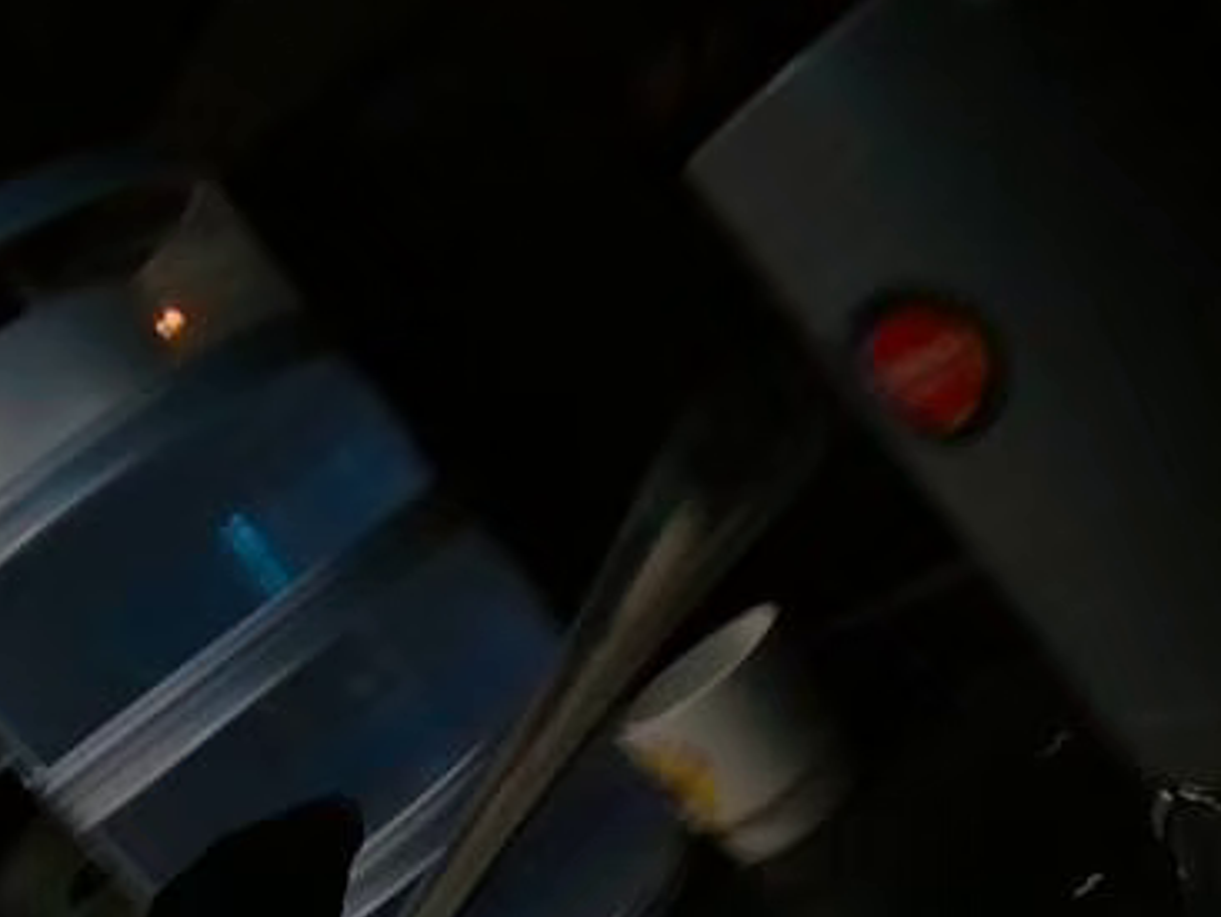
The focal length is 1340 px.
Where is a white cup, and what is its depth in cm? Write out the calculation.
Location: (722, 728)
Opposite edges: (672, 792), (811, 699)
Span in pixels = √((811 - 672)² + (792 - 699)²) = 167 px
Physical span ≈ 7.3 cm
Distance from the camera = focal length × physical span / span in pixels = 1340 × 7.3 / 167 = 58.6 cm
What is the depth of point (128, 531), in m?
0.56
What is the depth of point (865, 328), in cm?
37.1
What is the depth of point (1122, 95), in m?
0.33
